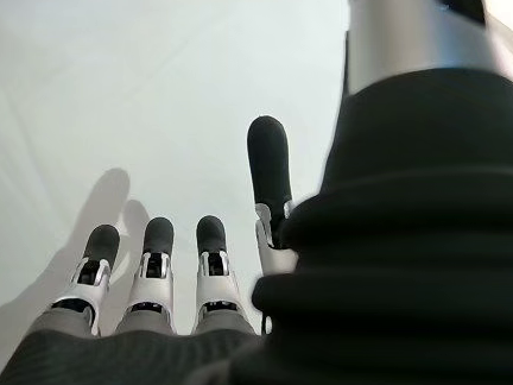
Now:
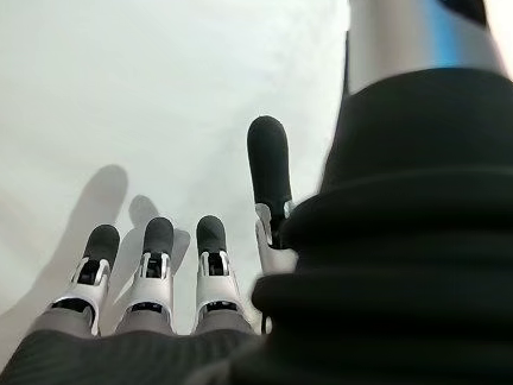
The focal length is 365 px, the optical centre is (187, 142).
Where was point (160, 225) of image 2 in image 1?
on the gripper
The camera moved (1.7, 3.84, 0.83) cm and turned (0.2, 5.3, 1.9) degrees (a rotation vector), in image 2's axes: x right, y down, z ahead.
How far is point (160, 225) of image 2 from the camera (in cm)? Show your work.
Match in image 1: it moves with the camera, so can't triangulate
Estimated depth ≈ 15.5 cm
